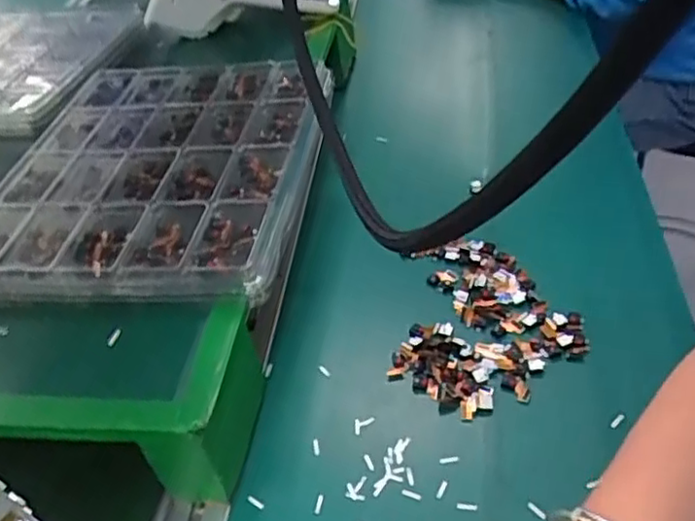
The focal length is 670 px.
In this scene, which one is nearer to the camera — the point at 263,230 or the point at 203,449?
the point at 203,449

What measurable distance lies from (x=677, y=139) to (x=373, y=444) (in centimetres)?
85.2

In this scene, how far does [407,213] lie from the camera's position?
60.46 inches

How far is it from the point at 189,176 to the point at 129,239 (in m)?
0.07

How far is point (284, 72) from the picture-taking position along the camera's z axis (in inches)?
23.76

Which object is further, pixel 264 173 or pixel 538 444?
pixel 264 173

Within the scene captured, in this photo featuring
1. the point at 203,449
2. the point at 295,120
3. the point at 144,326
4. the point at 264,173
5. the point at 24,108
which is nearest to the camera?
the point at 203,449

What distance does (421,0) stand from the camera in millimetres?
1013

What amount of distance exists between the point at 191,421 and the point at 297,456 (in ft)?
0.33

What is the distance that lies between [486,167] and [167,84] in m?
0.84

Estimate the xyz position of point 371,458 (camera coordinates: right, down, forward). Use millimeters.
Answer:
(15, 124, 421)

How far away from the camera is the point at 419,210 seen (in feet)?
4.96

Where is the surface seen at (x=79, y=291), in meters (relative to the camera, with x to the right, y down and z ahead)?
(-0.170, 0.019, 0.425)

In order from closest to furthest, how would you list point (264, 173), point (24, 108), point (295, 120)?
point (264, 173)
point (295, 120)
point (24, 108)

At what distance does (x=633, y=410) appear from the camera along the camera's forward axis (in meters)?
0.42

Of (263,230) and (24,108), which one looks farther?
(24,108)

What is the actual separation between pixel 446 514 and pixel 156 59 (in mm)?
596

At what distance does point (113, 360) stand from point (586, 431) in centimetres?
29.5

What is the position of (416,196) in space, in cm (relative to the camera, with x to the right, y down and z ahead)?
(15.2, -14.0, 148.2)

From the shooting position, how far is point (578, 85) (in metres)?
1.09

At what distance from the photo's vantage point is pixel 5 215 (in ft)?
1.58

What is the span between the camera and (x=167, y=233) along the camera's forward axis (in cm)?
44.8

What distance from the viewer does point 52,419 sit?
1.198 feet
